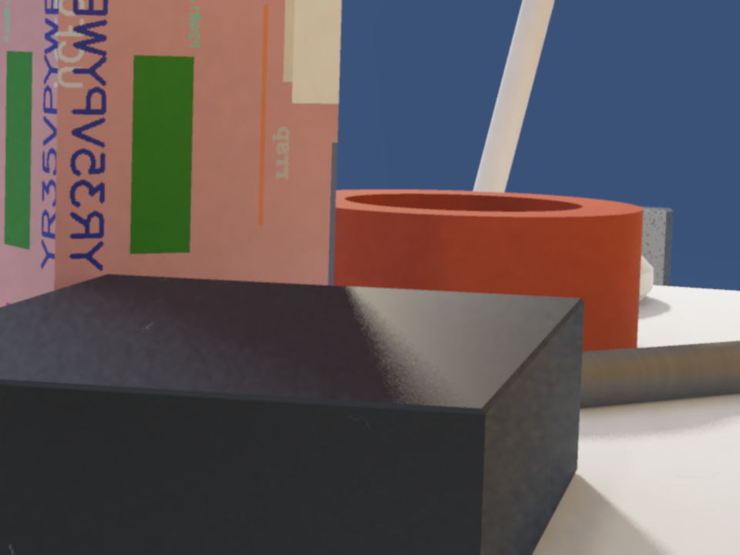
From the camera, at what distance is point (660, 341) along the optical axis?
0.743 meters

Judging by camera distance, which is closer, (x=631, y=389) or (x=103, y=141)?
(x=103, y=141)

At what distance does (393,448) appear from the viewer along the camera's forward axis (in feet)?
1.129

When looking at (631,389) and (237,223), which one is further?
(631,389)

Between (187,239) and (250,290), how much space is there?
0.044m

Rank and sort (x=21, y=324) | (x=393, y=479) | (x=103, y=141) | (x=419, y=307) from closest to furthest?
(x=393, y=479)
(x=21, y=324)
(x=419, y=307)
(x=103, y=141)

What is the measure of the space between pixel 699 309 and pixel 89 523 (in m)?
0.516

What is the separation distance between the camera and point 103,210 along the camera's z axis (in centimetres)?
52.2

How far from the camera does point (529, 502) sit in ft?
1.343

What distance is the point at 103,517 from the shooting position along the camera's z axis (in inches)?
13.95

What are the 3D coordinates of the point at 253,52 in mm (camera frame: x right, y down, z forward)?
(-29, -55, 539)

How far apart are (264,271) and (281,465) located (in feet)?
0.661

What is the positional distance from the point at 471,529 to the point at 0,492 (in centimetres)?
7.8

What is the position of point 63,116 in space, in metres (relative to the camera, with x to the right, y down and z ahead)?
(-0.072, -0.038, 0.514)

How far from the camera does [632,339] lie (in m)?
0.682

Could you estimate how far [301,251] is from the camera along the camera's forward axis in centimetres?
55.2

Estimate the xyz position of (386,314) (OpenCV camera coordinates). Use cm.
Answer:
(0.3, 0.8, 45.8)

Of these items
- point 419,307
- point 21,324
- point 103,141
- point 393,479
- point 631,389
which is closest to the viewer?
point 393,479

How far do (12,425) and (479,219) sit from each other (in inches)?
11.88

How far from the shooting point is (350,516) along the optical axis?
1.137ft

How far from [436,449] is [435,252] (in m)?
0.302

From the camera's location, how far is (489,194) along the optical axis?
738 millimetres

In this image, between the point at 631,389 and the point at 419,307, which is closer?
the point at 419,307
